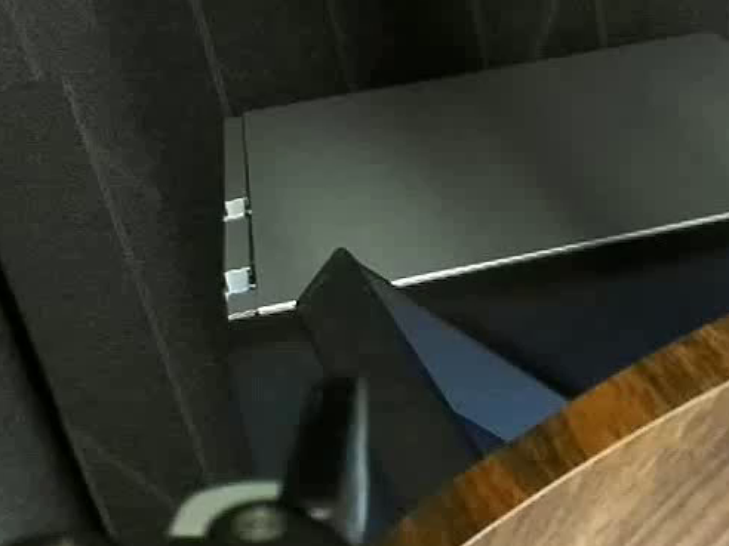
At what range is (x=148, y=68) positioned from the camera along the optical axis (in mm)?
1234

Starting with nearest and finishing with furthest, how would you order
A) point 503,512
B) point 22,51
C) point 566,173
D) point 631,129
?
point 503,512
point 566,173
point 631,129
point 22,51

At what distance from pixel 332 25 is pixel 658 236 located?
1.978ft

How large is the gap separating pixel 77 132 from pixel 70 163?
0.126ft

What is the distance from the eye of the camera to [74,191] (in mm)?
1278

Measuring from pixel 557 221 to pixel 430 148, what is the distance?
0.238 m

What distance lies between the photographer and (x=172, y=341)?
4.469ft

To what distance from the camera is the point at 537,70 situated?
1.207 metres

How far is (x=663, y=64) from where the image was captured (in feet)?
3.752

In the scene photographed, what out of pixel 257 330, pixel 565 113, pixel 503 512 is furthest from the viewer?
pixel 565 113

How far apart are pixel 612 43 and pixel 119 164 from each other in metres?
0.593

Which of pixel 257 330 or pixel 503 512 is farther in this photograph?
pixel 257 330

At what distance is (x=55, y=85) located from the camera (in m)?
1.230

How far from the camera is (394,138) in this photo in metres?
1.053

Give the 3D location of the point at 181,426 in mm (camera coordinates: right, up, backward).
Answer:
(-232, -198, -1410)

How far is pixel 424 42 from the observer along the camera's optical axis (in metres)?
1.255

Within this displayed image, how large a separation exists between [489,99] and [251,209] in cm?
31.8

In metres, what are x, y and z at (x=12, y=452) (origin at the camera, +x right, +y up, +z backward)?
(-0.333, -0.171, -1.060)

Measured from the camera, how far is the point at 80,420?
1391 millimetres

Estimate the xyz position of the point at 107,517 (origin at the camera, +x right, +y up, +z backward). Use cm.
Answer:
(-33.5, -32.2, -145.2)

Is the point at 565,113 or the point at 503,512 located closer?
the point at 503,512

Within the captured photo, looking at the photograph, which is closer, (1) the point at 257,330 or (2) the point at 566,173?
(1) the point at 257,330

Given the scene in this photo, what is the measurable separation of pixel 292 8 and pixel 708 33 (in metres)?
0.497
